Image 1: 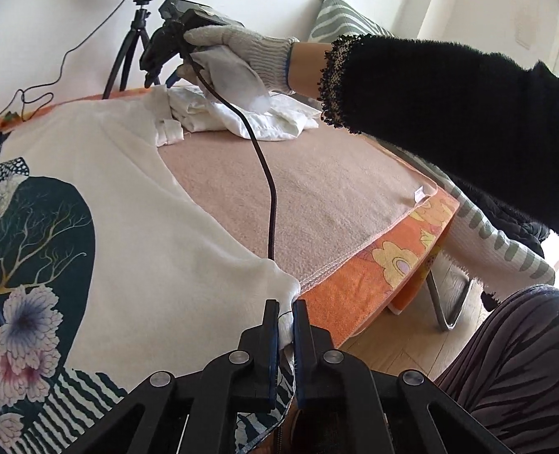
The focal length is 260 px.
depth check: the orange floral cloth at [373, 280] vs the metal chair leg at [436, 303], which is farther The metal chair leg
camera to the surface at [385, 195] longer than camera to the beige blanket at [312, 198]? Yep
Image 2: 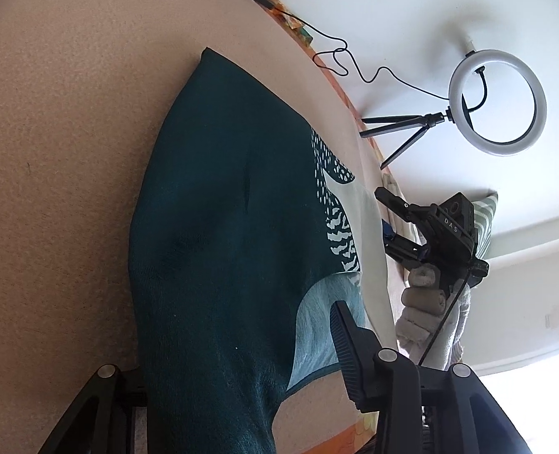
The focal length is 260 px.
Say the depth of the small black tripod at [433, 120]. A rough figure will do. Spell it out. Forty-five centimetres
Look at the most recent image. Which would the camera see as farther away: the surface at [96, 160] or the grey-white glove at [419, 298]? The grey-white glove at [419, 298]
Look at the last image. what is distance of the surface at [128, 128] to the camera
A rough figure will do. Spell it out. Nine centimetres
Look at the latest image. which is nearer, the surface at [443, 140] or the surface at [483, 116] The surface at [483, 116]
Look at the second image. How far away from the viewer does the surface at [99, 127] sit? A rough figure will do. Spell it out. Eight centimetres
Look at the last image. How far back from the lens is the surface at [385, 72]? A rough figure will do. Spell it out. Forty-five centimetres
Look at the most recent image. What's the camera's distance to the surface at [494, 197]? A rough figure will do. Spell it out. Seventy-two centimetres
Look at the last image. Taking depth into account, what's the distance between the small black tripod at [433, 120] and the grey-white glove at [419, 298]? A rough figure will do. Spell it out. Forty-three centimetres
